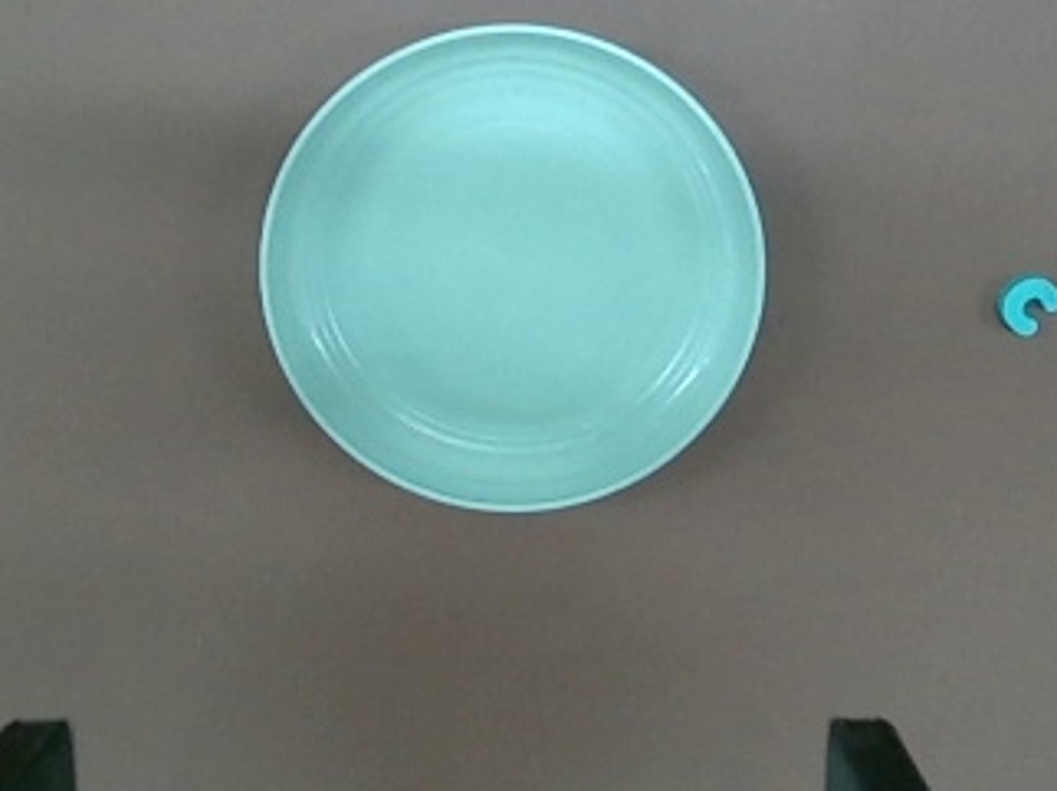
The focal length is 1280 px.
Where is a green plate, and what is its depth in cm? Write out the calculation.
Pixel: (513, 244)
Edges: (260, 269), (763, 269)
Size in pixels = 763 − 260 = 503 px
Physical size ≈ 19.6 cm
Depth = focal length × physical size ÷ size in pixels = 1280 × 19.6 ÷ 503 = 49.9 cm
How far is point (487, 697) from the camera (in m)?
0.571
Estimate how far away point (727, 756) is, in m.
0.579
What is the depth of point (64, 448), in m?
0.541
